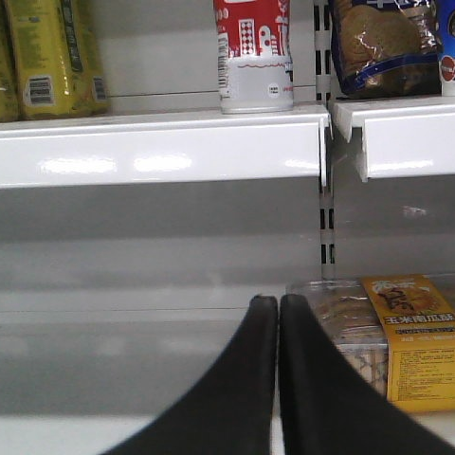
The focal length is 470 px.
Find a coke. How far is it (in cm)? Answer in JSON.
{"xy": [253, 57], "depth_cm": 31.1}
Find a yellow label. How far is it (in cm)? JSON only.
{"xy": [420, 333], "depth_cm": 42.8}
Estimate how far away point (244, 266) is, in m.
0.64
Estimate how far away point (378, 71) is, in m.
0.46
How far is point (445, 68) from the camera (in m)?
0.36
